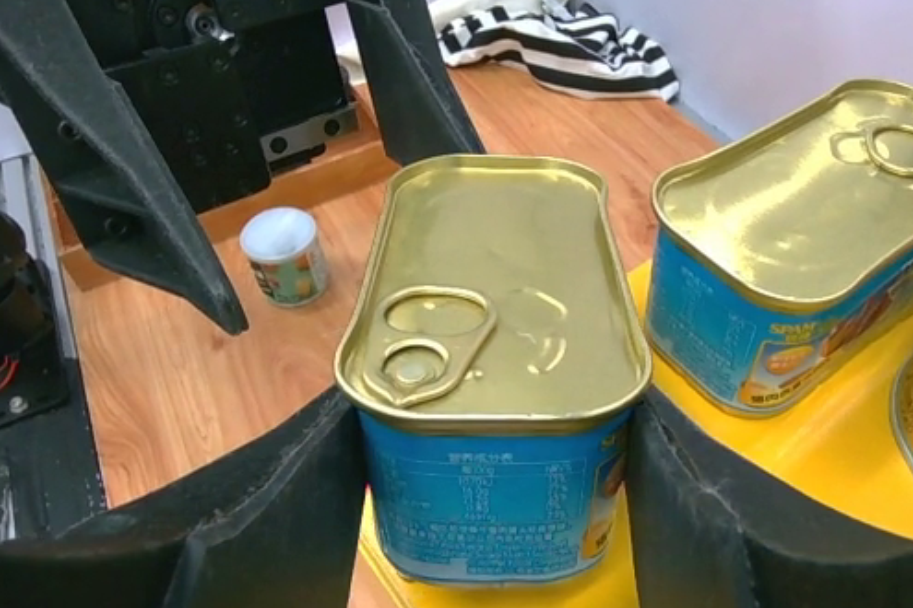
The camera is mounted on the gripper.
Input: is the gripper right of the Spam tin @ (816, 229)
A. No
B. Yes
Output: A
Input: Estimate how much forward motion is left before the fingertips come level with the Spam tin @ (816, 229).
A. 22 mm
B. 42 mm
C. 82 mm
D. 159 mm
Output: B
